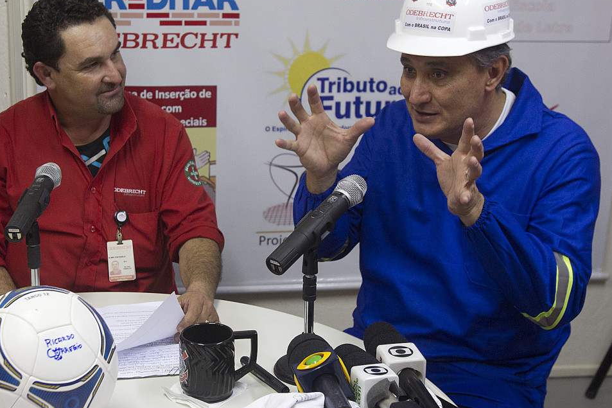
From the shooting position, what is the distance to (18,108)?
2046 mm

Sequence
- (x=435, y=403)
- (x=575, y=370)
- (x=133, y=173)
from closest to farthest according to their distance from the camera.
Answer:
1. (x=435, y=403)
2. (x=133, y=173)
3. (x=575, y=370)

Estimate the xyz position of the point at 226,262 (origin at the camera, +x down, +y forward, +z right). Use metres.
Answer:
(0.25, 2.77, -0.34)

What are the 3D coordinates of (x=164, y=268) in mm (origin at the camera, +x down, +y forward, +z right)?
(219, 2166, -478)

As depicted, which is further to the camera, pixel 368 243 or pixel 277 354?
pixel 368 243

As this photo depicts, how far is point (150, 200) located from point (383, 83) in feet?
3.80

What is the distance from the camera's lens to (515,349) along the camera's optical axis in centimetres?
168

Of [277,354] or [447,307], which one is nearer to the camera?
[277,354]

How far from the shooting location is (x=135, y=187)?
6.65ft

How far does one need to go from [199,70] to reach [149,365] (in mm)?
1502

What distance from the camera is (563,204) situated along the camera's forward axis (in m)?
1.58

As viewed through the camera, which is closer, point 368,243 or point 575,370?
point 368,243

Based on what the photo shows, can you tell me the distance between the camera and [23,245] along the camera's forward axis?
1.95 meters

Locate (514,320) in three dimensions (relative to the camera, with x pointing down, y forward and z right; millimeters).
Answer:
(297, 1670, 528)

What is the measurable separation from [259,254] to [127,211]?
863 mm

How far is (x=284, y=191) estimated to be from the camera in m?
2.74

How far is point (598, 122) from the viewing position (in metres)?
2.86

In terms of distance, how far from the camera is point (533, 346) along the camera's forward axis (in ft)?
5.53

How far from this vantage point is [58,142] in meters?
1.99

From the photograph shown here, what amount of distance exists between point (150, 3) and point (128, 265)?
42.9 inches

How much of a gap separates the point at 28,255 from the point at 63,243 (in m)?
0.64

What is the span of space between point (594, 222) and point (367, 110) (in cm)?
128

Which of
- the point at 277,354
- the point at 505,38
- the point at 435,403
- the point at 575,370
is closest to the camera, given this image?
the point at 435,403
